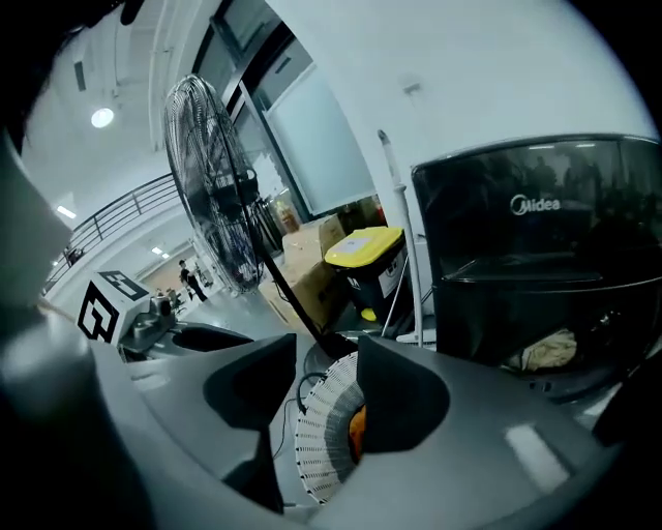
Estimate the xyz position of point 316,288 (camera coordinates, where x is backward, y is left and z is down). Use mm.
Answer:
(-1012, 80, 181)

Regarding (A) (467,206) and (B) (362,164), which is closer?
(A) (467,206)

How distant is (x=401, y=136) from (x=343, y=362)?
3.249 ft

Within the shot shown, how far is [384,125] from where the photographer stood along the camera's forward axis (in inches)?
23.81

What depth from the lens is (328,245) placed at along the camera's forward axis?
112.4cm

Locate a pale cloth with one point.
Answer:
[543,350]

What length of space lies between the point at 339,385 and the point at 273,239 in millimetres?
2121

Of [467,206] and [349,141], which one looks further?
[349,141]

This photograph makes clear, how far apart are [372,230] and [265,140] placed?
1439 mm

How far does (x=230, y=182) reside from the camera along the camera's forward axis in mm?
457

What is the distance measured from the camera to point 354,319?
41.54 inches

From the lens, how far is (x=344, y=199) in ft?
4.444

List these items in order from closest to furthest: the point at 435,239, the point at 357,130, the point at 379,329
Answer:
1. the point at 435,239
2. the point at 357,130
3. the point at 379,329

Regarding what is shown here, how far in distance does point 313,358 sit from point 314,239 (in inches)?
31.83

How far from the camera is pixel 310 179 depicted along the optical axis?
4.672 ft

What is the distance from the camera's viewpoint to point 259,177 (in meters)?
1.770

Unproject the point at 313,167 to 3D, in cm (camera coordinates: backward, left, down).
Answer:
(-132.8, 13.3, -87.3)

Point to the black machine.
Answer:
(537,248)

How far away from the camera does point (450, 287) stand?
0.511 feet
